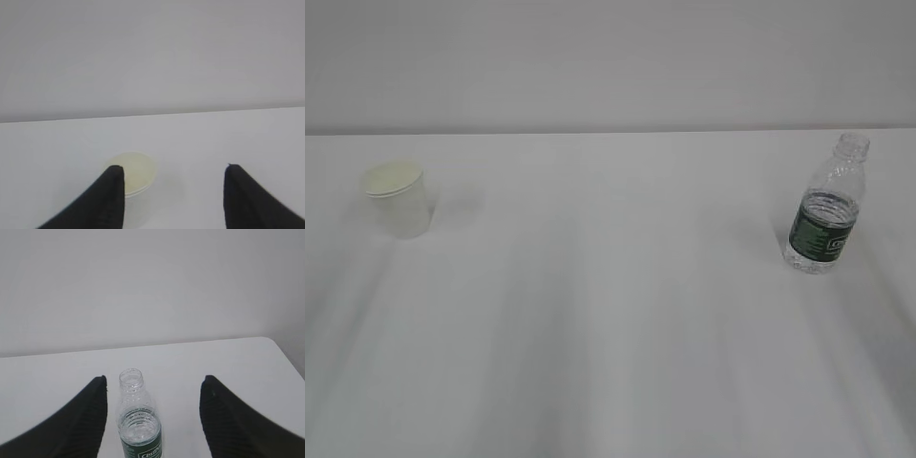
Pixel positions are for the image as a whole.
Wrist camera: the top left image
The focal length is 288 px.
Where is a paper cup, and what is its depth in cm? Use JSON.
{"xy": [135, 181], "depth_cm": 36.2}
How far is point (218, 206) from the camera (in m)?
0.426
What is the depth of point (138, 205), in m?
0.356
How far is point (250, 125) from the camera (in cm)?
60.2
